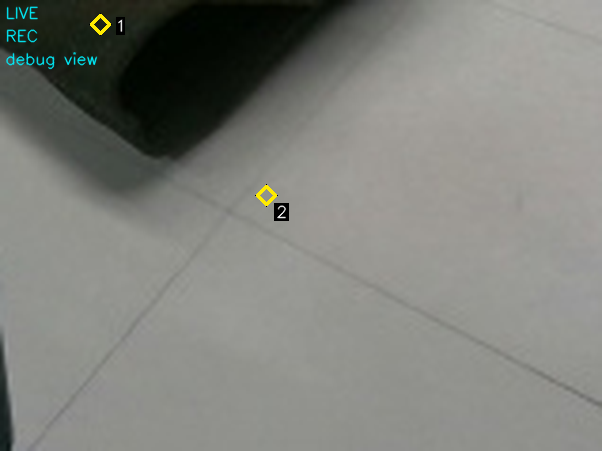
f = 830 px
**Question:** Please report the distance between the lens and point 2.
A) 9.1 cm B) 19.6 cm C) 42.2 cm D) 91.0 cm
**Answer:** B

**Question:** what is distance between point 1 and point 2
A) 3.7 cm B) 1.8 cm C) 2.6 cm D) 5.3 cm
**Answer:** D

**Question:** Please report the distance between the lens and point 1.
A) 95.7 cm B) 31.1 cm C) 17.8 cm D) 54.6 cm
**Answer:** C

